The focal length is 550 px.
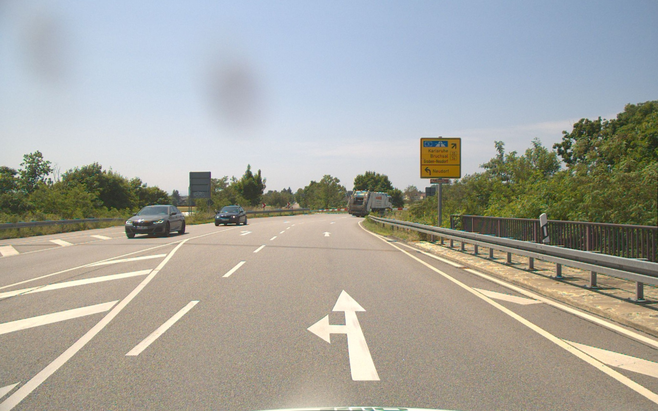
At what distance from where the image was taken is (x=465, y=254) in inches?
629

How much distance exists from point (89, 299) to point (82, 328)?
2.24 metres

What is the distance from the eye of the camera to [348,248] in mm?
19165

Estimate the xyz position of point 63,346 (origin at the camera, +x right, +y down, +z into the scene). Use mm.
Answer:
(-2817, 1430, 5758)

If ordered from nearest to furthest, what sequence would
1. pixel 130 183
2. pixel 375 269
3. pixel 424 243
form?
1. pixel 375 269
2. pixel 424 243
3. pixel 130 183

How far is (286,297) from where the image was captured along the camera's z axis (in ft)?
29.0

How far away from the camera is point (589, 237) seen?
11.6 m

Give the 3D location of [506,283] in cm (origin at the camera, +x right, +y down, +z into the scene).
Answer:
(339, 152, 1091)

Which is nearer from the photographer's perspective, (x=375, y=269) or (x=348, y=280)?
(x=348, y=280)

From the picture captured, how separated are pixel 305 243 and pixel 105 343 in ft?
51.8

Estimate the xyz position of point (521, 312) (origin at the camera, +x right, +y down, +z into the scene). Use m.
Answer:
(2.69, 1.51, 7.93)

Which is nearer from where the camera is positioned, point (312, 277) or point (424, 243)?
point (312, 277)

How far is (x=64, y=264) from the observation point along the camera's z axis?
13914 mm

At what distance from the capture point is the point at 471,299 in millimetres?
8913

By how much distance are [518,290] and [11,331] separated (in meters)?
7.88

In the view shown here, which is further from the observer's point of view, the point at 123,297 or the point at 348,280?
the point at 348,280

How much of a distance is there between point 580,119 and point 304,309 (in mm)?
69655

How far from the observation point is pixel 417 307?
26.8 ft

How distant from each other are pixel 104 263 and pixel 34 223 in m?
29.3

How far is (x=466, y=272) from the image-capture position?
495 inches

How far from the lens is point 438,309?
8.18 metres

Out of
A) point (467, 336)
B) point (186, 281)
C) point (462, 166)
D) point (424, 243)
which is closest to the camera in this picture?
point (467, 336)

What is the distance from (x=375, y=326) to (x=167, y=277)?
5.79 m
